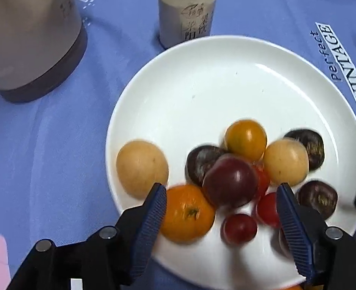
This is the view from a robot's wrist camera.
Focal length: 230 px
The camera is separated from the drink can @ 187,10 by 21 cm.
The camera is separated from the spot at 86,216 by 20 cm.
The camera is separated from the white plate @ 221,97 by 25 cm.
